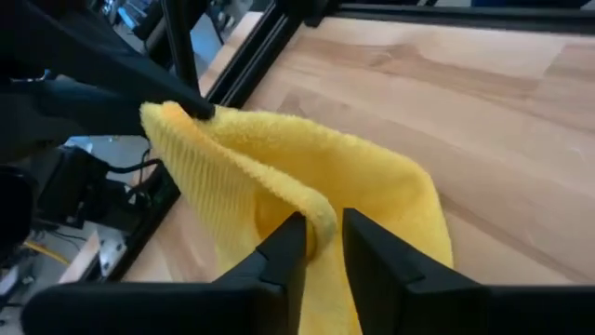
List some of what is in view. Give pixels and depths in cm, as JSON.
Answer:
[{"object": "yellow towel", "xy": [322, 221], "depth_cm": 10.0}]

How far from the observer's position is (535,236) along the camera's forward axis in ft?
0.536

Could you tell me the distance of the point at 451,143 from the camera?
215 millimetres

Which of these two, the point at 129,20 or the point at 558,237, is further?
the point at 129,20

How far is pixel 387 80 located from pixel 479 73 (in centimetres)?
7.7

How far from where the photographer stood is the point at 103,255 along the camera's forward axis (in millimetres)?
414

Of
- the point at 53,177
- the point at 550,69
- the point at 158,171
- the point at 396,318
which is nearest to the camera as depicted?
the point at 396,318

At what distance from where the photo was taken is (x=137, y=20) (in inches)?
26.76

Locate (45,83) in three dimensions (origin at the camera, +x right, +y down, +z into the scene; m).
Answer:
(-0.086, -0.029, 0.101)

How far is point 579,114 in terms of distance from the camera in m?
0.175

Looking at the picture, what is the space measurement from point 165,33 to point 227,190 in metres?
0.693

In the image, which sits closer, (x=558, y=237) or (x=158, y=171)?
(x=558, y=237)

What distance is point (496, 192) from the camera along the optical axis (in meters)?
0.184

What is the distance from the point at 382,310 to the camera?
7.0 cm

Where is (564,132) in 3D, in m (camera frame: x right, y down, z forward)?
(0.156, -0.022, 0.176)

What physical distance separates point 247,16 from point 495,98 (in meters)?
0.445

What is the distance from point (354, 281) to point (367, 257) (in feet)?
0.053

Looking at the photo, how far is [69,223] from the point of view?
34.0 centimetres
